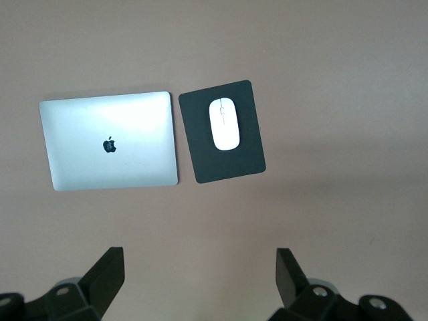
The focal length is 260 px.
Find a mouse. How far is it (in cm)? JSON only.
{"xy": [224, 123], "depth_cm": 56.0}
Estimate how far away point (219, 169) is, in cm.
59.8
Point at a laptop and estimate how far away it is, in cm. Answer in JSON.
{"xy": [107, 141], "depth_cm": 59.2}
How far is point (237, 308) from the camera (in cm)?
65.4
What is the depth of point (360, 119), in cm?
56.8
